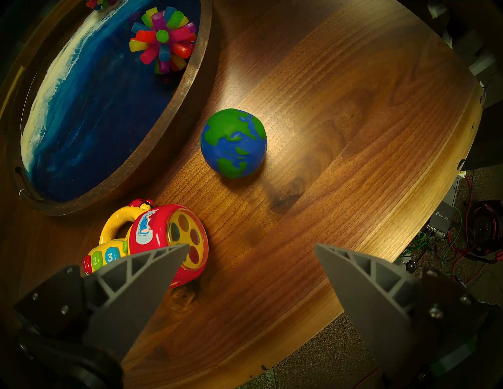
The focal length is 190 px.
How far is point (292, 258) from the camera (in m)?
0.211
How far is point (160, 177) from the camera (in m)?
0.226
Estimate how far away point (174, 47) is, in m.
0.180
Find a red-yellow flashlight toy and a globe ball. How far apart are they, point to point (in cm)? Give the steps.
Red-yellow flashlight toy: pixel (162, 238), depth ≈ 14.7 cm
Globe ball: pixel (234, 143), depth ≈ 15.5 cm
Gap in the image plane ≈ 9.6 cm
Depth gap = 15.5 - 14.7 = 0.8 cm
Straight-line distance = √(gap in the image plane² + depth gap²) = √(9.6² + 0.8²) = 9.6 cm
